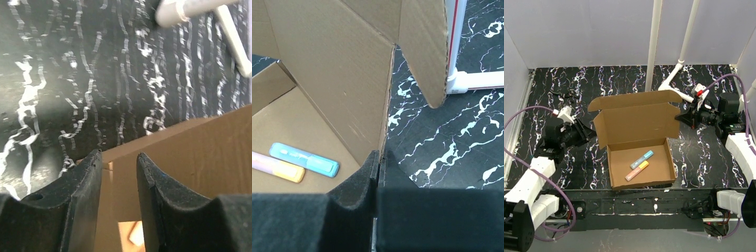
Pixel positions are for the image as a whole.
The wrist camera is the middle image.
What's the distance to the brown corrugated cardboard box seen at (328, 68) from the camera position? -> About 219 mm.
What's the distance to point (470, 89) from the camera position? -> About 342 mm.
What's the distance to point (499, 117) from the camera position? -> About 330 mm.
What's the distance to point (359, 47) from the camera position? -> About 154 mm.
